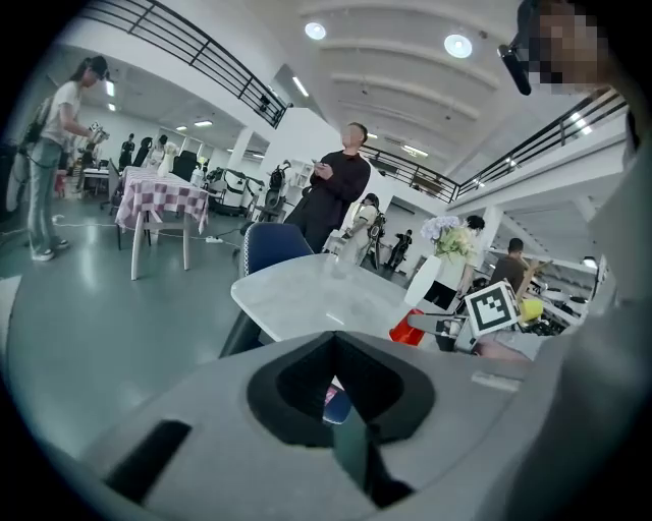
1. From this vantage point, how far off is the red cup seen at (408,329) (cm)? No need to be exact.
Depth: 28 centimeters.
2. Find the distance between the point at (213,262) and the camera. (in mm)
Roughly 1467 millimeters.
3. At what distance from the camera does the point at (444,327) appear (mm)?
Somewhere near 209 millimeters.
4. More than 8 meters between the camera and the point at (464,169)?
no
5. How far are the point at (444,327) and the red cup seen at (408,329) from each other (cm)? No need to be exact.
Roughly 8 centimeters in a straight line.
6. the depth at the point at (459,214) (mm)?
About 3113 millimeters from the camera.
